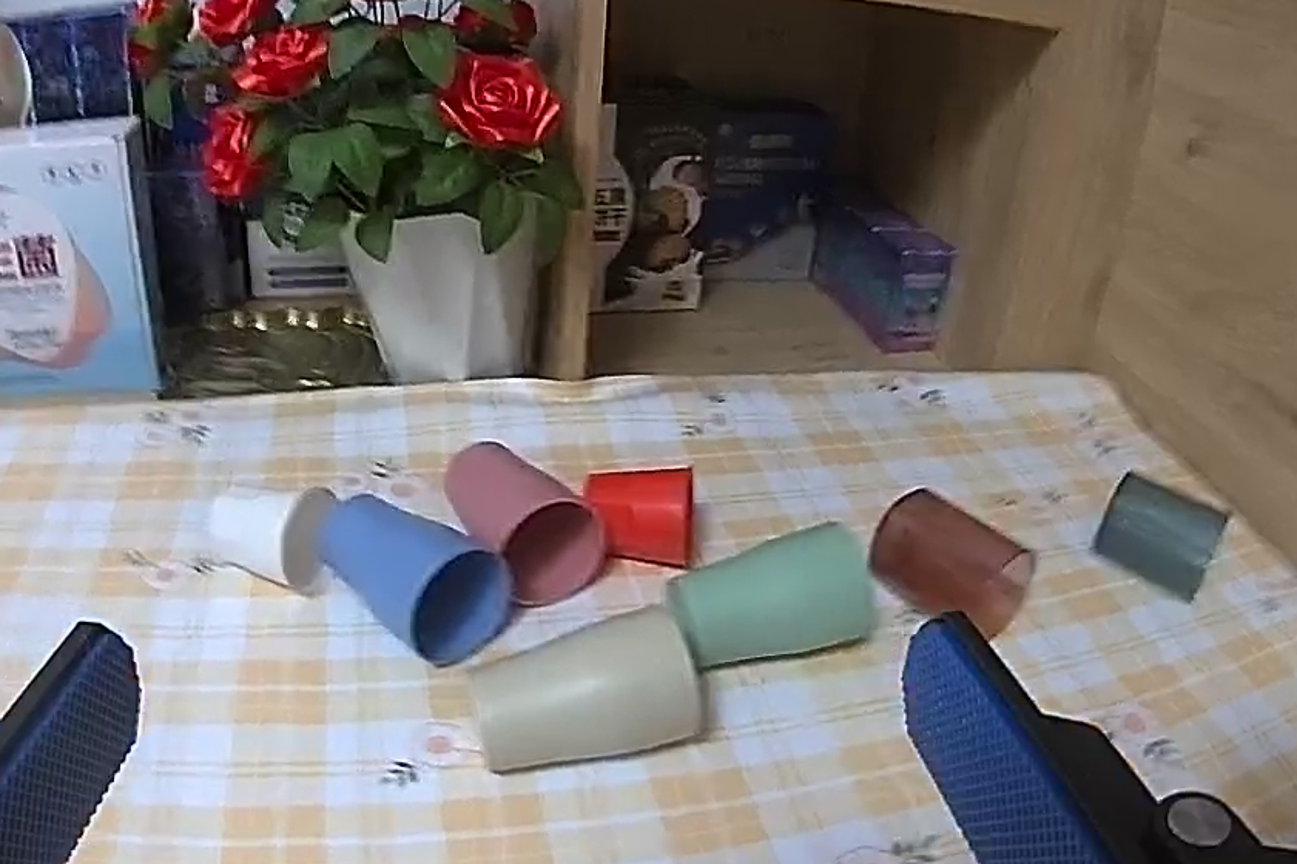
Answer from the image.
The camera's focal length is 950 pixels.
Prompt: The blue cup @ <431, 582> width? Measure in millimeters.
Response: Around 63 mm

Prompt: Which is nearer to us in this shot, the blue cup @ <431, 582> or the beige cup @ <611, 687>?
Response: The beige cup

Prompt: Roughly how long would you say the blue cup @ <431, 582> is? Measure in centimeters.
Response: Around 12.0 cm

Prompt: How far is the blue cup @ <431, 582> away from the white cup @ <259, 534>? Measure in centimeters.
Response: Around 10.5 cm

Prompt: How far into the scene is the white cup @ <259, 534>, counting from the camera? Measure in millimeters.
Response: Around 538 mm

